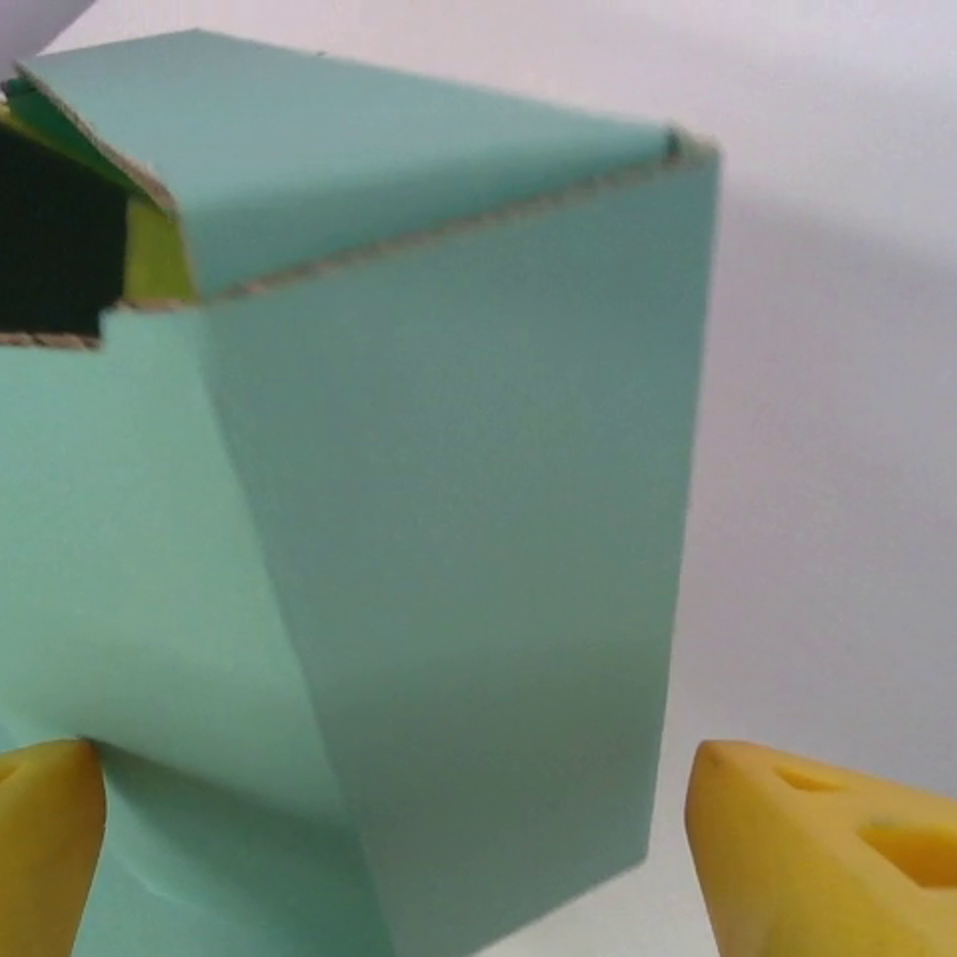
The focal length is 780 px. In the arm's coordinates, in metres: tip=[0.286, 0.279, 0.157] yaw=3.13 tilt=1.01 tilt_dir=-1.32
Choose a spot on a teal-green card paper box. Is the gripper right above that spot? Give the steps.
Teal-green card paper box: pixel (310, 533)
Where the gripper would land: (404, 773)
Error right in the image ≈ 0.009 m (measured in the arm's xy plane; from this camera angle, the point appears left of the landing spot)
Error up in the image ≈ 0.012 m
Image right, in the arm's axes = (cos(yaw), sin(yaw)) = (cos(3.13), sin(3.13)) = (-1.000, 0.012)
Image up, in the arm's axes = (-sin(yaw), cos(yaw)) = (-0.012, -1.000)
Move = error right · image right + error up · image up = 0.009 · (-1.000, 0.012) + 0.012 · (-0.012, -1.000) = (-0.009, -0.012) m
Goal = tip + move = (0.286, 0.279) + (-0.009, -0.012) = (0.277, 0.267) m
Distance to move = √((-0.009)² + (-0.012)²) = 0.015 m
Lined up (within 0.02 m)? 0.015 < 0.02, so yes
